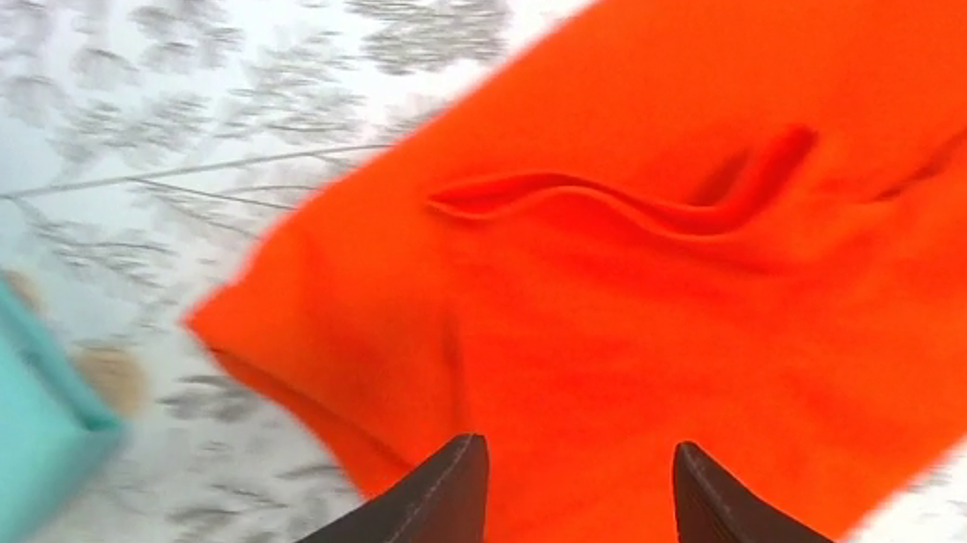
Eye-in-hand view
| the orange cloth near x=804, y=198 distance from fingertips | 133 mm |
